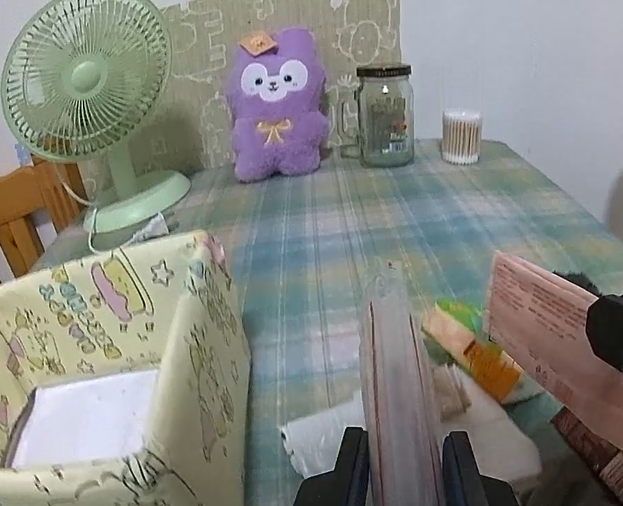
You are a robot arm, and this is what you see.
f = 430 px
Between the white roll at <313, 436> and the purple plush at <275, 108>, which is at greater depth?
the purple plush
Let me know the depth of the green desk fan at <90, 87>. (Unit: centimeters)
about 42.4 cm
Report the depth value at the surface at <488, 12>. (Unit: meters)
about 0.572 m
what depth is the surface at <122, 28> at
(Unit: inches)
about 16.6 in
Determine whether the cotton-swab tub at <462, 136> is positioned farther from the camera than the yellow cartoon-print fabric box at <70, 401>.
yes
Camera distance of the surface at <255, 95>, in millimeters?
about 563 mm
